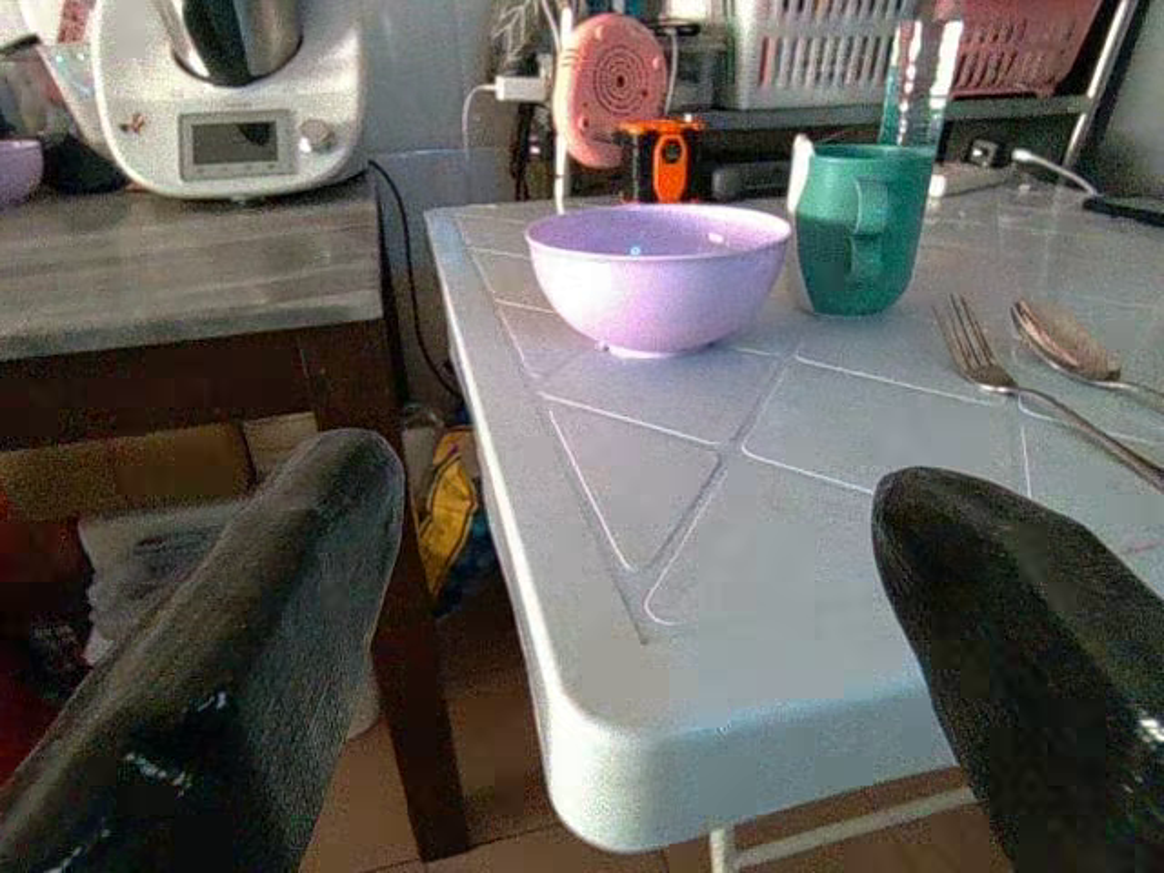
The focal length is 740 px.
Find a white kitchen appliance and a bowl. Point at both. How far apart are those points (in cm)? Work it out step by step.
White kitchen appliance: pixel (257, 117), depth ≈ 81.0 cm
Bowl: pixel (652, 280), depth ≈ 33.9 cm
Offset in the image plane ≈ 48.9 cm
Depth offset = 81.0 − 33.9 = 47.1 cm
Total distance = √(offset in the image plane² + depth offset²) = √(48.9² + 47.1²) = 67.9 cm
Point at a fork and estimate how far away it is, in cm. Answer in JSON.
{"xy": [968, 344], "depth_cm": 39.7}
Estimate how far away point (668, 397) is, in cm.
35.2
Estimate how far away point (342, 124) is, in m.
0.82
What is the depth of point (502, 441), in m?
0.32
